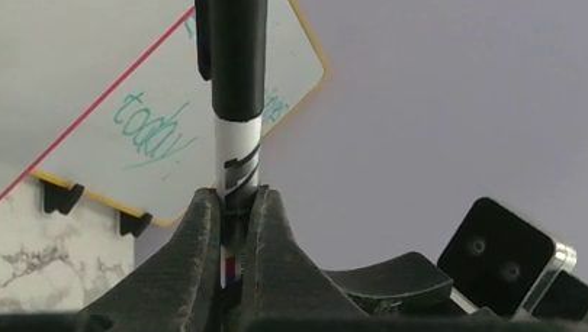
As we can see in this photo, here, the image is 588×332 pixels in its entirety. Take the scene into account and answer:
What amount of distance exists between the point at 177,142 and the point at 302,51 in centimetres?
17.2

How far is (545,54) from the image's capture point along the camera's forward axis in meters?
0.74

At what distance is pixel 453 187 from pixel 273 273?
0.68m

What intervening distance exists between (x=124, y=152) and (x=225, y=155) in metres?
0.48

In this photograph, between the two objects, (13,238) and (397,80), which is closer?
(13,238)

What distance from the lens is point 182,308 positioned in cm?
8.1

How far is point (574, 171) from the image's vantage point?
71.6 centimetres

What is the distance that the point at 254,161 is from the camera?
140 millimetres

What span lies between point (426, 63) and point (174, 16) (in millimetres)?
436

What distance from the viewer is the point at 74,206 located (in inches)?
22.60

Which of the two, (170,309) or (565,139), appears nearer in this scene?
(170,309)

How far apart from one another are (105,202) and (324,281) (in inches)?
22.86

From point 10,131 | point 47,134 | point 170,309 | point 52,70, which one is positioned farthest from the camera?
point 47,134

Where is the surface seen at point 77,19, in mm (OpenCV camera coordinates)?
(-112, -76, 316)

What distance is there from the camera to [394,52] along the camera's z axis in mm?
774

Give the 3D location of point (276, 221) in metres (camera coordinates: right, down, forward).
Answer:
(-0.003, 0.010, 0.122)

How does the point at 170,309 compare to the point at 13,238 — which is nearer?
the point at 170,309

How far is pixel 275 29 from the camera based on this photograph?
24.73 inches

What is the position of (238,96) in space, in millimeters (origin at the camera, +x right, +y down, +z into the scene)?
(-11, -15, 129)

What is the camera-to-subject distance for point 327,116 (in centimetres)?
78.3

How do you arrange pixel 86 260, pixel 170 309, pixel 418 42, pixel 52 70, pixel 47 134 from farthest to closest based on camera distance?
pixel 418 42 > pixel 86 260 > pixel 47 134 > pixel 52 70 > pixel 170 309

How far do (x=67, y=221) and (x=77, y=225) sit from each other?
2.2 cm

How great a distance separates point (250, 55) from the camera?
0.411 feet
